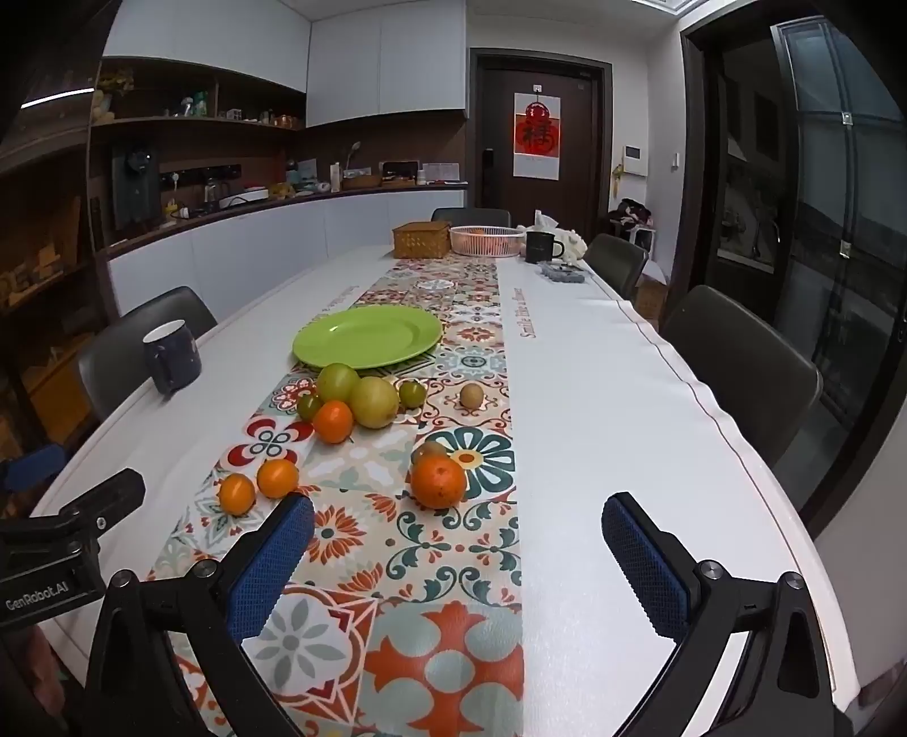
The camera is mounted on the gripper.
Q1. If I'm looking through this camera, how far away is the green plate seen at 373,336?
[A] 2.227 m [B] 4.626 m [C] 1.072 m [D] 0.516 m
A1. D

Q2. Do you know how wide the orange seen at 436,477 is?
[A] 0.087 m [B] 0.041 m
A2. B

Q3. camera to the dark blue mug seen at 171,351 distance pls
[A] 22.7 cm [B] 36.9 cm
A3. B

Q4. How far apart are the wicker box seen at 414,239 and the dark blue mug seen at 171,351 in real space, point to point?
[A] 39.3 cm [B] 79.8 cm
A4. B

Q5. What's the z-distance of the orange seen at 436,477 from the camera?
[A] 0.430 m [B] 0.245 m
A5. B

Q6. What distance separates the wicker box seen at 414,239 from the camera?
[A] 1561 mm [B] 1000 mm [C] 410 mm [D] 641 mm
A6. B

